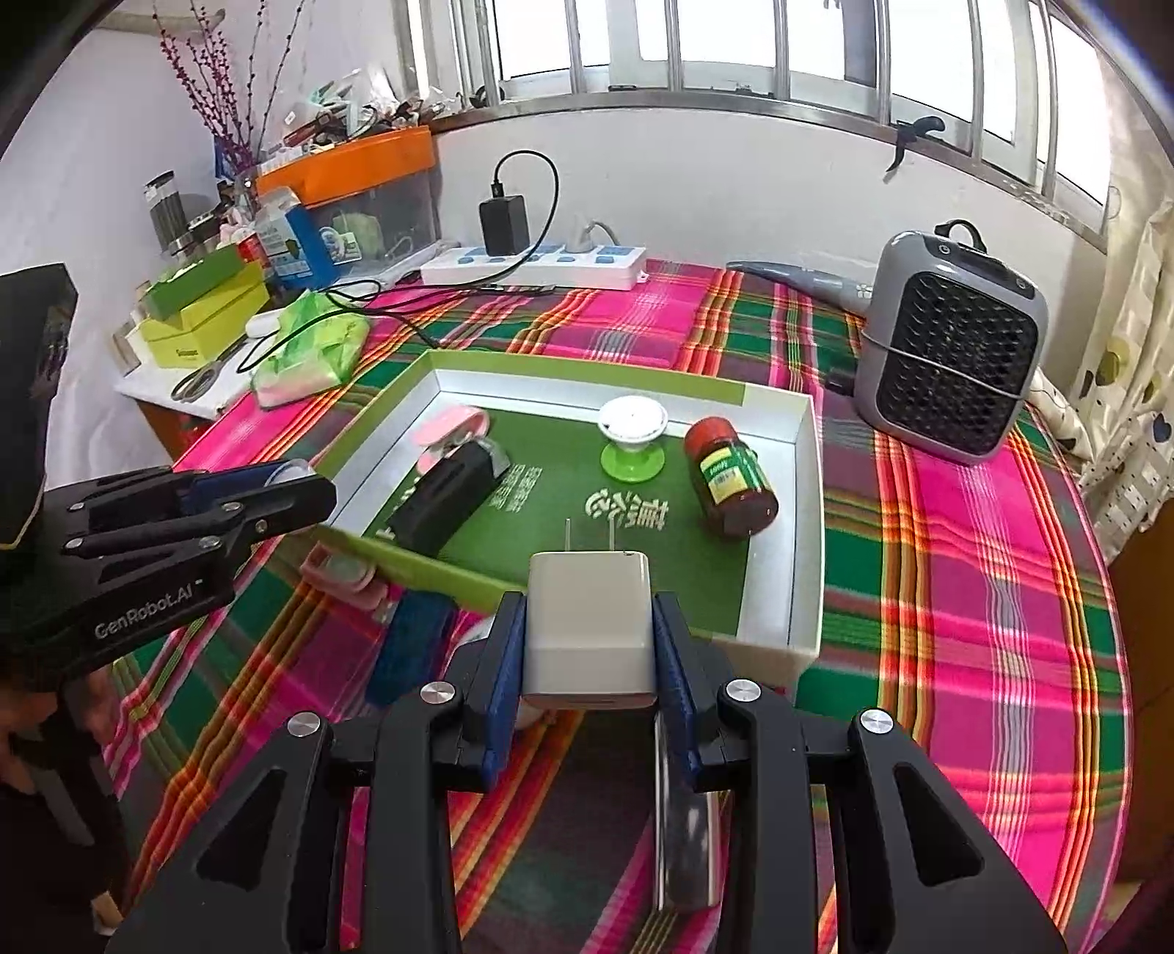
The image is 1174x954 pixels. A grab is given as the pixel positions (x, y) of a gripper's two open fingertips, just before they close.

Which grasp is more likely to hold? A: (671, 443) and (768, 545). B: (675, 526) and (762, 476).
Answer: B

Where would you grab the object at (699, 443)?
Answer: [[655, 529], [765, 456]]

